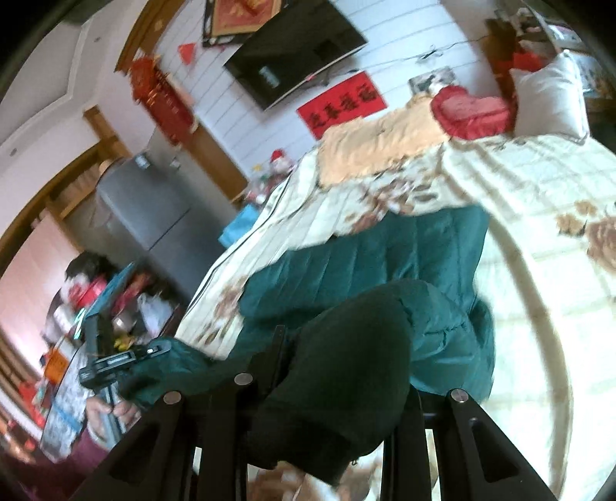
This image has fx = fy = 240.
| measured depth of the surface at (227, 179) | 1722 mm. |
| measured depth of the surface at (296, 150) | 1371 mm. |
| measured depth of the surface at (389, 400) | 64 mm. |
| measured depth of the surface at (254, 103) | 1187 mm. |
| measured depth of the surface at (226, 345) | 511 mm. |
| measured depth of the surface at (275, 196) | 1224 mm. |
| the surface at (444, 415) depth | 64 mm. |
